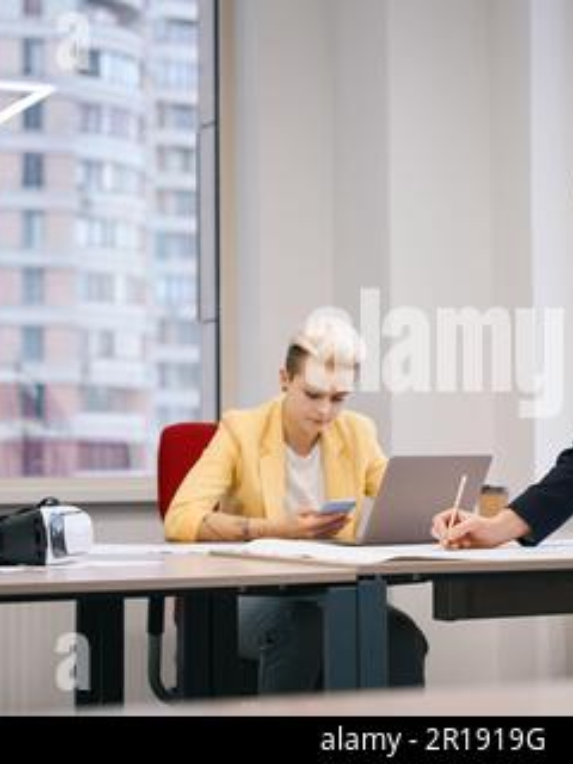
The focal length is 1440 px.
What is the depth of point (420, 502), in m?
2.69
